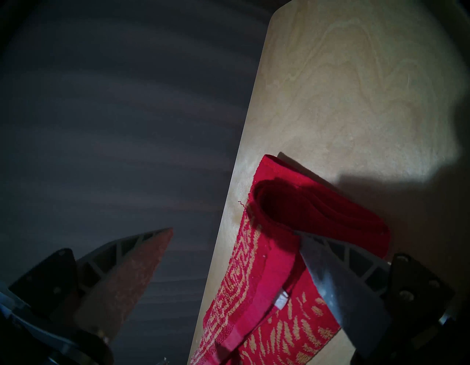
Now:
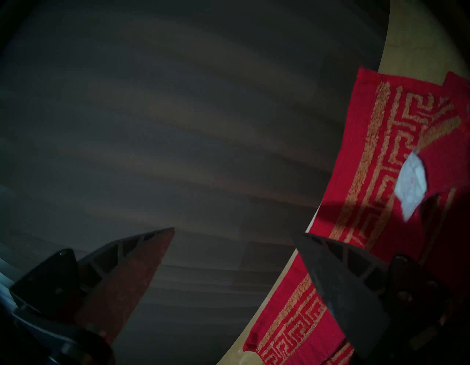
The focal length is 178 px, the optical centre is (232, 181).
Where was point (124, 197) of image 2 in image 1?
[98, 228]
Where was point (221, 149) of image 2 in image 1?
[177, 176]
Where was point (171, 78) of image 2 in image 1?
[123, 124]
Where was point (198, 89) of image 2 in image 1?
[148, 130]
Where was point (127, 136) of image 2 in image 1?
[93, 177]
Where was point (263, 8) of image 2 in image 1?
[195, 50]
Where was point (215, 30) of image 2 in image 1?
[156, 78]
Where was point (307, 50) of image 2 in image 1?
[240, 81]
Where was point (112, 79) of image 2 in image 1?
[74, 131]
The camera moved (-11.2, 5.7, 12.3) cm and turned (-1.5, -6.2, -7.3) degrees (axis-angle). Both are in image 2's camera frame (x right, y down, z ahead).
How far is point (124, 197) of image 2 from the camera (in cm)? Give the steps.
In image 1: (98, 228)
Lens distortion: too large to triangulate
Estimated depth ≈ 68.4 cm
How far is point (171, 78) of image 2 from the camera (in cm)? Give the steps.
In image 1: (123, 124)
Lens distortion: too large to triangulate
Estimated depth ≈ 55.6 cm
